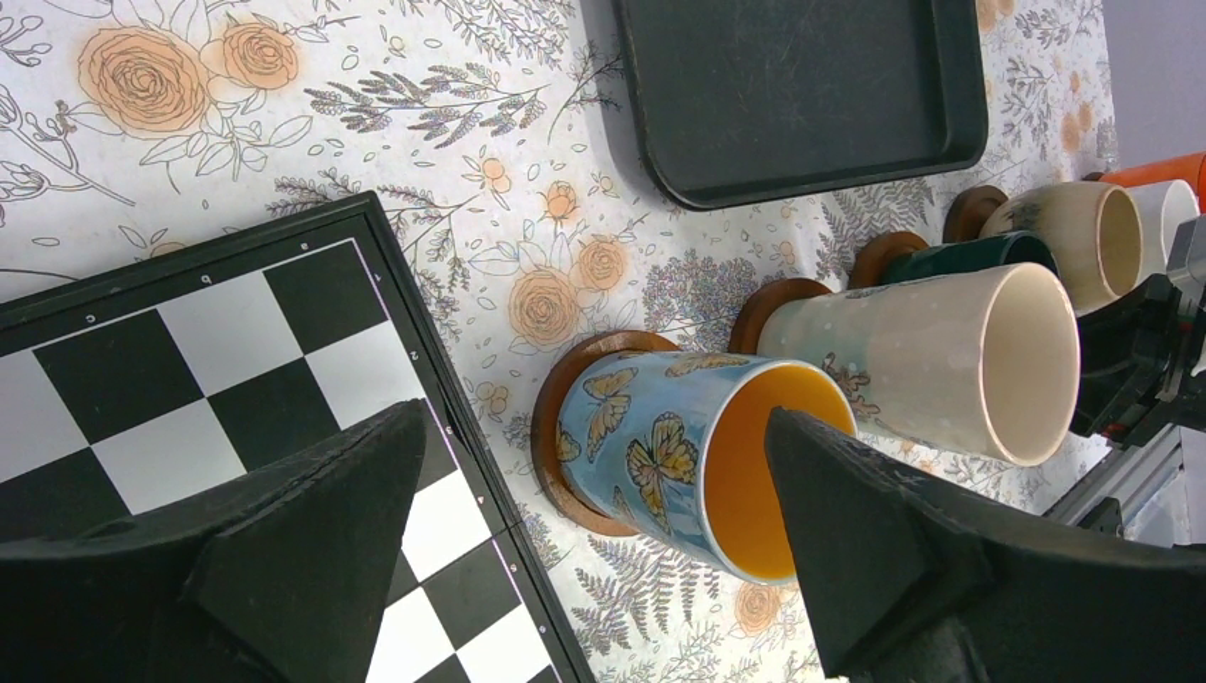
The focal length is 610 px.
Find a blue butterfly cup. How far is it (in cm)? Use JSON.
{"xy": [663, 411], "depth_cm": 23.0}
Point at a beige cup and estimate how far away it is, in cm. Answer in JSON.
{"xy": [947, 349], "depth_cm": 26.5}
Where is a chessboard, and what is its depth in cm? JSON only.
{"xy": [189, 363], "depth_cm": 21.6}
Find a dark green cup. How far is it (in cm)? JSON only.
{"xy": [1016, 248], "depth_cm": 38.1}
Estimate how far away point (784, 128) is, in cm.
39.7
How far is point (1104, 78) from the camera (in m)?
0.648
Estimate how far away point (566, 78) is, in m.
0.315
